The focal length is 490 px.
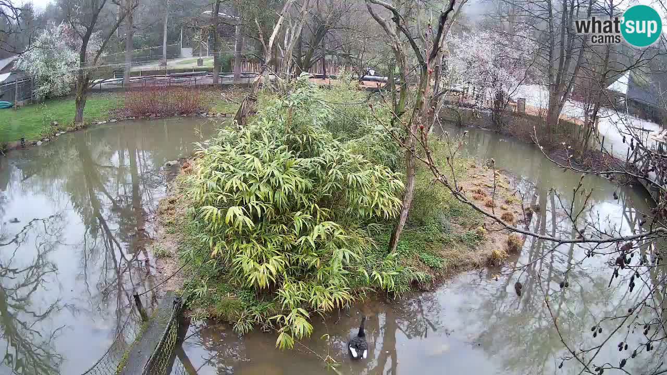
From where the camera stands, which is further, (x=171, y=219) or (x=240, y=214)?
(x=171, y=219)

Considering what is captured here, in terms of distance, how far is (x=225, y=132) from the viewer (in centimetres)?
577

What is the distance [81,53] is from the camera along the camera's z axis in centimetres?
1366

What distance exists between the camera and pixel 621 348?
244 centimetres

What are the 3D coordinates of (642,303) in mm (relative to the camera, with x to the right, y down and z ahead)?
(1267, 476, 1993)

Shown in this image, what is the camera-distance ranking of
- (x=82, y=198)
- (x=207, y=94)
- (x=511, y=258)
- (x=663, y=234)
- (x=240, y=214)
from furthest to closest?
(x=207, y=94) → (x=82, y=198) → (x=511, y=258) → (x=240, y=214) → (x=663, y=234)

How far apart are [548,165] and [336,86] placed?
5.84m

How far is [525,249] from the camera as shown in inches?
271

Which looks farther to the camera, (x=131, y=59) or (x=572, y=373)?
(x=131, y=59)

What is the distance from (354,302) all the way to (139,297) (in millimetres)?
2406

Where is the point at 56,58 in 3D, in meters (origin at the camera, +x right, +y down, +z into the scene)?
(-8.38, -3.92, 14.69)

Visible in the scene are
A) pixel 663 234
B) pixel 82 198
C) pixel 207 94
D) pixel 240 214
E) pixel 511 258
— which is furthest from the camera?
pixel 207 94

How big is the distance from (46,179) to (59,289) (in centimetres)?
434

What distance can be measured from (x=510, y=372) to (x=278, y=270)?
7.95 feet

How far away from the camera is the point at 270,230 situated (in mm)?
4891

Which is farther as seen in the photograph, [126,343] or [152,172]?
[152,172]

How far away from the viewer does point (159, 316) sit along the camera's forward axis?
188 inches

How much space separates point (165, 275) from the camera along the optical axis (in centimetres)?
582

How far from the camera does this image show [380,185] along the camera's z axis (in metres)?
5.34

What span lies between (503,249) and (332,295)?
2.80m

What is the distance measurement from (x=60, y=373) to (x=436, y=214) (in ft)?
16.1

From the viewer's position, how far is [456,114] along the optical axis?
14.7m

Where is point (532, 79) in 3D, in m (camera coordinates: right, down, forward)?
(6.03, -3.28, 14.72)
